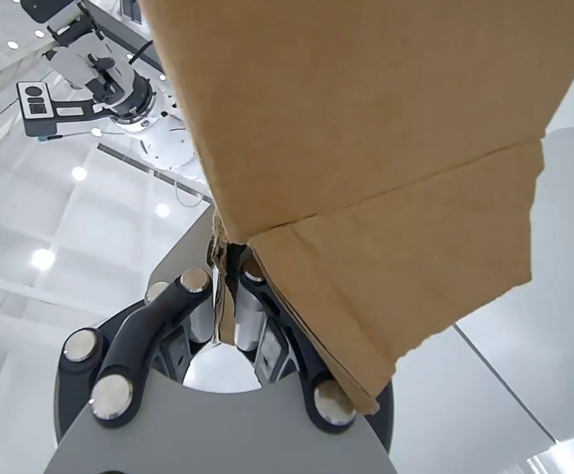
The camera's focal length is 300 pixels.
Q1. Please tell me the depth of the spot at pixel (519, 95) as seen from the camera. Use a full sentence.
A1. The estimated depth of the spot at pixel (519, 95) from the camera is 7.1 centimeters.

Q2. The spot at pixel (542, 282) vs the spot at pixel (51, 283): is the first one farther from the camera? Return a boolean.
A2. false

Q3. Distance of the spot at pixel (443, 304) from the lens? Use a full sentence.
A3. The z-distance from the camera to the spot at pixel (443, 304) is 8.6 centimeters.

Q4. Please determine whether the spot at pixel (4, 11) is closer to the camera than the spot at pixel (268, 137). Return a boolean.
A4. false

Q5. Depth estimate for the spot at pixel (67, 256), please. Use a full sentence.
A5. The spot at pixel (67, 256) lies at roughly 383.4 centimeters from the camera.

